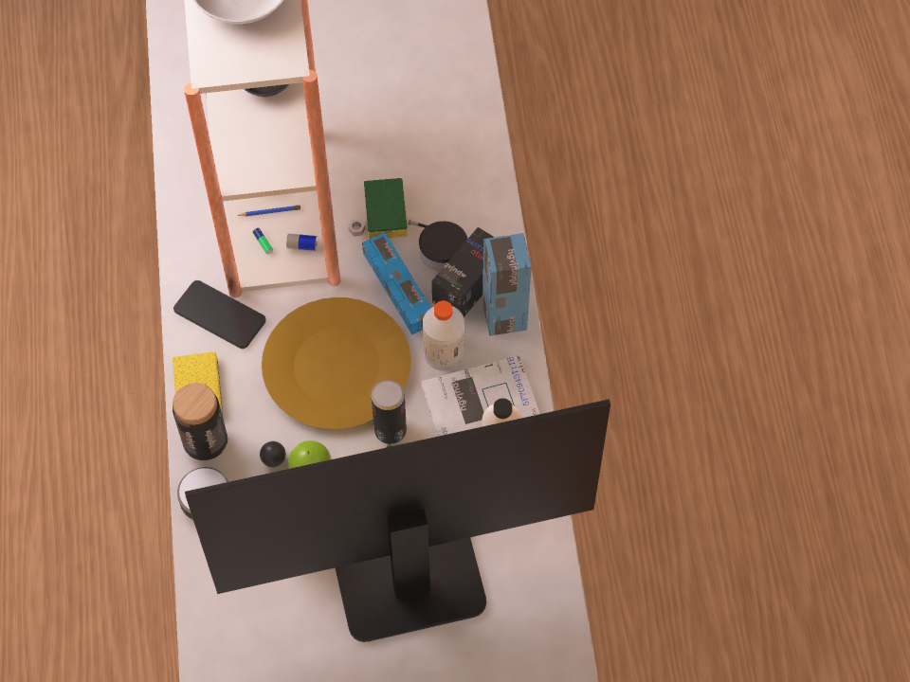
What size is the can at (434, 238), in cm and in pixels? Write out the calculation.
True span ≈ 7.0 cm
Edges: (424, 229), (453, 254)
Span in the image = √((453 − 424)² + (254 − 229)²) = 38 px
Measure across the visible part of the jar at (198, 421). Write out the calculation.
True span ≈ 7.3 cm
Edges: (177, 428), (222, 414)
Span in the image = √((222 − 177)² + (428 − 414)²) = 47 px
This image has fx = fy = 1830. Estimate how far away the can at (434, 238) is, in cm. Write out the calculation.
Depth = focal length × true span / span in the image = 1830 × 7.0 / 38 = 337.1 cm
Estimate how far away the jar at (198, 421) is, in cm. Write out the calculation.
Depth = focal length × true span / span in the image = 1830 × 7.3 / 47 = 284.2 cm
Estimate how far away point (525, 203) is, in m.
3.992
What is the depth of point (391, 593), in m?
2.863
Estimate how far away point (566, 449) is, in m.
2.580
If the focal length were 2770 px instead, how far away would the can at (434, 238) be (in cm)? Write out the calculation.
Depth = focal length × true span / span in the image = 2770 × 7.0 / 38 = 510.3 cm
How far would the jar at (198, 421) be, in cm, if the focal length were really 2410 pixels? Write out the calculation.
Depth = focal length × true span / span in the image = 2410 × 7.3 / 47 = 374.3 cm
